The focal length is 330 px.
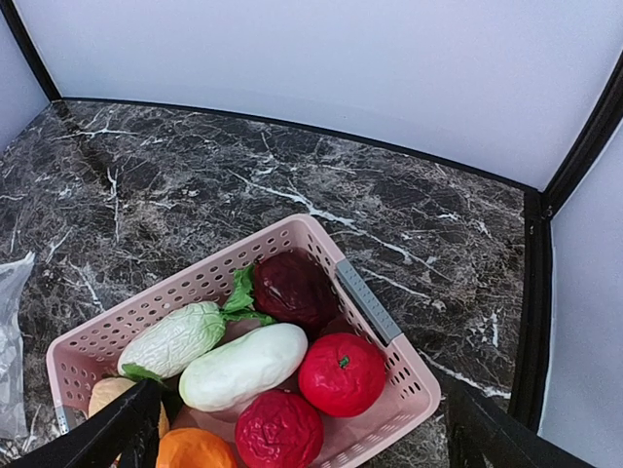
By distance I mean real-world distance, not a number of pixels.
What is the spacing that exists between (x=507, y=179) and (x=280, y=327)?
404 mm

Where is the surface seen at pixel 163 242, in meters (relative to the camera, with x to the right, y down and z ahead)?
(-0.179, 0.010, 0.403)

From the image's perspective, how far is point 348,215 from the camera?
1.336 feet

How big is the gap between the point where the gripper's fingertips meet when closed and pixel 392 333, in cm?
16.4

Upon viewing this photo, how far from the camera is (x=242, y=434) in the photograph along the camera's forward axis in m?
0.226

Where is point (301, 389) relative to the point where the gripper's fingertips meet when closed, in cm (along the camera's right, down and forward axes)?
(-0.1, 7.2, 15.6)

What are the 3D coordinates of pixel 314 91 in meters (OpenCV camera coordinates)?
(0.019, -0.217, 0.475)

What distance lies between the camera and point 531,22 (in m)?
0.265

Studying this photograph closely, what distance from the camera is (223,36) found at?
448 millimetres

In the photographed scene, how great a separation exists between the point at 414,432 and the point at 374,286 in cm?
16.0

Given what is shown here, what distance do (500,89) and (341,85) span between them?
0.739ft

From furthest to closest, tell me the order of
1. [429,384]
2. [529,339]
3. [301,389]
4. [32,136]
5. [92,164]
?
[32,136]
[92,164]
[529,339]
[301,389]
[429,384]

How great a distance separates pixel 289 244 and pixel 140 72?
1.715ft

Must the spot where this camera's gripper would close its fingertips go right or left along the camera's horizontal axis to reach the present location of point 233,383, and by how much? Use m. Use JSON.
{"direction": "left", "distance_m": 0.058}

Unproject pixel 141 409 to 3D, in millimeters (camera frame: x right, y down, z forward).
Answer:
(-47, 51, 81)

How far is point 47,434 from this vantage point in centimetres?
26.3

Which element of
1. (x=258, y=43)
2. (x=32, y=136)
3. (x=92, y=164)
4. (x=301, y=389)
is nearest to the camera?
(x=301, y=389)

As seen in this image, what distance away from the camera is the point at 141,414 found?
8.0 cm

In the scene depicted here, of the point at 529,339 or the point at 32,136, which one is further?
the point at 32,136

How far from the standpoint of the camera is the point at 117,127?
56.2 cm

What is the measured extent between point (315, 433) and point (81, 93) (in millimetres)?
913

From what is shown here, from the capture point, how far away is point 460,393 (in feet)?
0.279

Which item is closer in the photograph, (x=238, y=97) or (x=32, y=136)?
(x=238, y=97)

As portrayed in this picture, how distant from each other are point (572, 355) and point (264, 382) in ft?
1.051

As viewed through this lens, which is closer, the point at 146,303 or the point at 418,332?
the point at 146,303

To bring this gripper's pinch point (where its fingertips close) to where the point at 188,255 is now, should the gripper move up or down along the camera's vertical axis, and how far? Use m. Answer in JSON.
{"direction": "up", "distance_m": 0.026}

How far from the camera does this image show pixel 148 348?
278 millimetres
